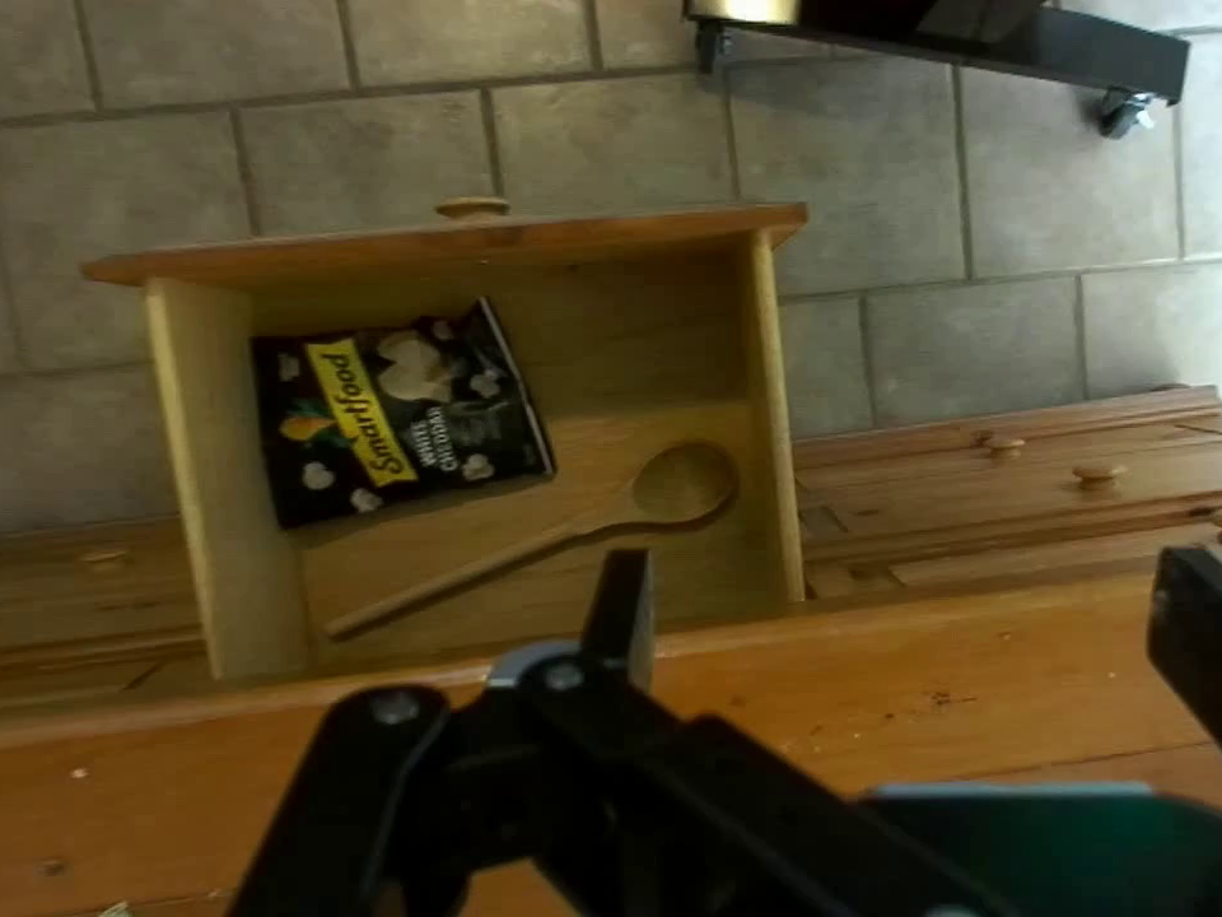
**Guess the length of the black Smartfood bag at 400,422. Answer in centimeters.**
roughly 16.4 centimeters

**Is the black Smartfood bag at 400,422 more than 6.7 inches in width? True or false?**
false

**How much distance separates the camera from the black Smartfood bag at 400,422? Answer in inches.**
roughly 23.5 inches

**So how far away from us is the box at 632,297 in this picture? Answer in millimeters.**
roughly 631 millimeters

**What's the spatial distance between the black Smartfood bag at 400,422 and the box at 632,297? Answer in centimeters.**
roughly 17.1 centimeters

